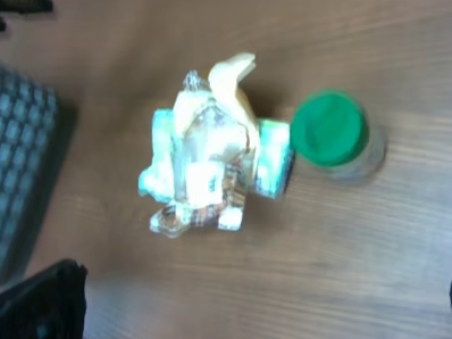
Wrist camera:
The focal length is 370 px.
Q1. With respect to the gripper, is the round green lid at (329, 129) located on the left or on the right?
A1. Going by the photo, right.

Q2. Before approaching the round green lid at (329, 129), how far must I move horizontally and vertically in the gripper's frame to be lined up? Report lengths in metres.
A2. Go 0.043 m to the right and 0.046 m down.

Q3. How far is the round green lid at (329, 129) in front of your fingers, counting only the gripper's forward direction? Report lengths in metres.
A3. Roughly 0.219 m.

